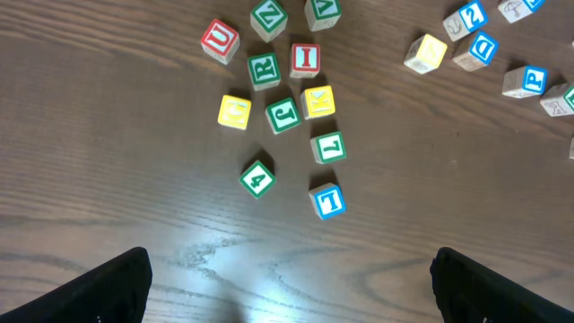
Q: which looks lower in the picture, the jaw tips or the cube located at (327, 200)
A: The jaw tips.
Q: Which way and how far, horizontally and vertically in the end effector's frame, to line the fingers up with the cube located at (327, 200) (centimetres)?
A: 4.3 cm right; 10.8 cm down.
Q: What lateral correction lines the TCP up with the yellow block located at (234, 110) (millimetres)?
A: 57 mm left.
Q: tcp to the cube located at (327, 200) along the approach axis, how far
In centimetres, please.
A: 20.0 cm.
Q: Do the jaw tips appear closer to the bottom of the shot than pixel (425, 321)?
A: No.
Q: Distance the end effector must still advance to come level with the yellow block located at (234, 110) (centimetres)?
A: 22.8 cm.
